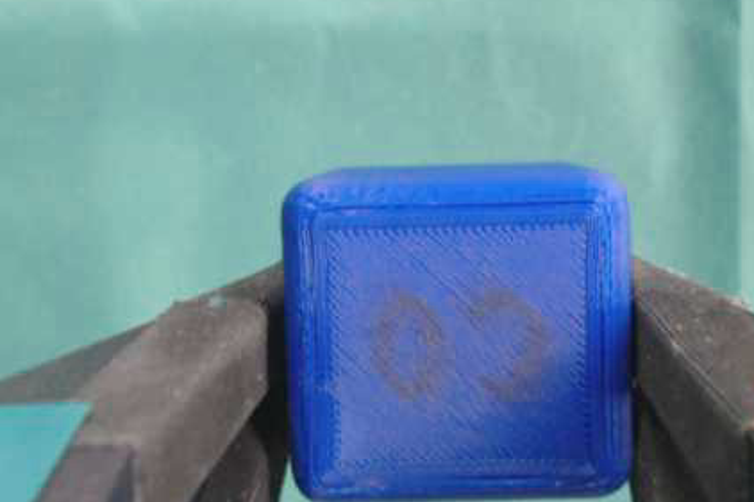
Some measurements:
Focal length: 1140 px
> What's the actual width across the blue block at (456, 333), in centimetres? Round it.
Around 4 cm
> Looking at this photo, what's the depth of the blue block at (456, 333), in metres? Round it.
Around 0.13 m
